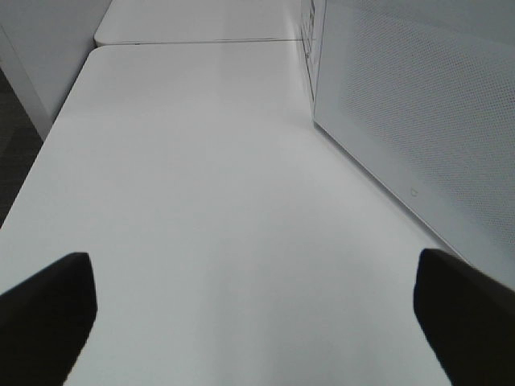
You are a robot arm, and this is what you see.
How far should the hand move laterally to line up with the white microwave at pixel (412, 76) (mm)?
133 mm right
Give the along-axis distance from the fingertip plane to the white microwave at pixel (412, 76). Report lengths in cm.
23.5 cm
